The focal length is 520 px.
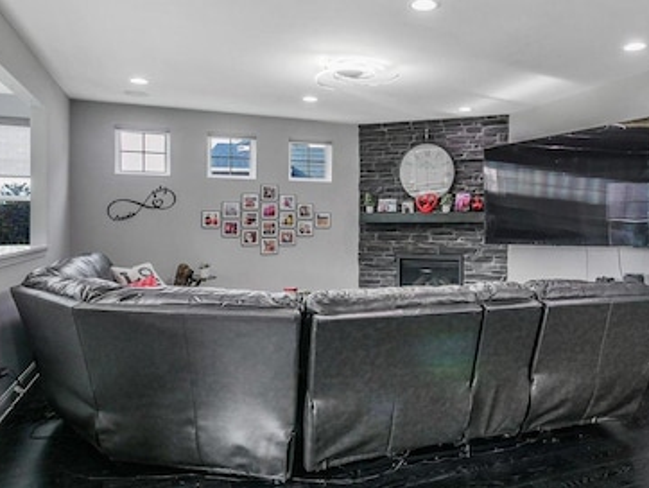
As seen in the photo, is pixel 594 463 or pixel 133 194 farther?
pixel 133 194

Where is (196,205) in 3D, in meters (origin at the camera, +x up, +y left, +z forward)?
(0.48, 1.51, 6.72)

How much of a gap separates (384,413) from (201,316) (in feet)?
3.35

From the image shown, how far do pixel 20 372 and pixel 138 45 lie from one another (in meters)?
2.60

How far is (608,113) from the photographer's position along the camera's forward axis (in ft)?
15.6

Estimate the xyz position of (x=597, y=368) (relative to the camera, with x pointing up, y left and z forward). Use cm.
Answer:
(-74, -162, 290)

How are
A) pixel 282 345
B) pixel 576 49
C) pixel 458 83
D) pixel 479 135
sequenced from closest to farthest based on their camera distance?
pixel 282 345
pixel 576 49
pixel 458 83
pixel 479 135

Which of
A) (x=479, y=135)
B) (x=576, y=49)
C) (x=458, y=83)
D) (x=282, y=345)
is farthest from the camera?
(x=479, y=135)

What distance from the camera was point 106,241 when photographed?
6495mm

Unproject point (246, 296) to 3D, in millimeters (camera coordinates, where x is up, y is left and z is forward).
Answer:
(-248, 351, 2580)

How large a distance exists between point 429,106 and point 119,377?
14.9 ft

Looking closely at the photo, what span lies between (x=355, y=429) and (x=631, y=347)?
1.71 meters

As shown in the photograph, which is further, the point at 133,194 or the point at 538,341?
the point at 133,194

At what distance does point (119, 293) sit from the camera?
273 centimetres

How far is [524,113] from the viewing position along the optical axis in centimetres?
593

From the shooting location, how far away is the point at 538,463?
2681 millimetres

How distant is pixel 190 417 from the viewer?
8.82 feet

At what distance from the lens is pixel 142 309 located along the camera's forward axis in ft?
8.52

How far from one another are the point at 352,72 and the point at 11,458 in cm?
343

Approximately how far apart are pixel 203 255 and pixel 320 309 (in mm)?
4500

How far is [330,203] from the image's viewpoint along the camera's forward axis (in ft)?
23.2

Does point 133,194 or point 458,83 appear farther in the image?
point 133,194

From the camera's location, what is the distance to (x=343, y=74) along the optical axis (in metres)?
4.43
